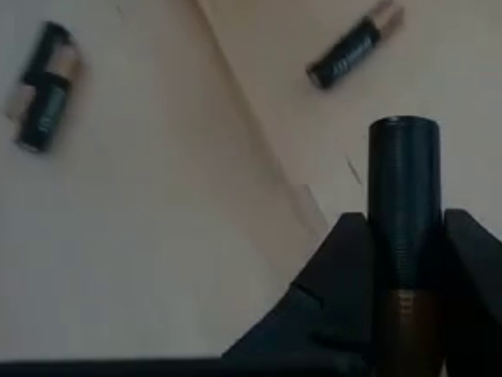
If a robot asked for the item further right, in the camera's view, chose wrongly, which did it take, the black-and-copper battery at (39,102) or the dark-and-gold battery at (381,20)?
the black-and-copper battery
If my eyes are on the black-and-copper battery at (39,102) and I'm where the camera is, should I glance left or right to spot the dark-and-gold battery at (381,20)?
right
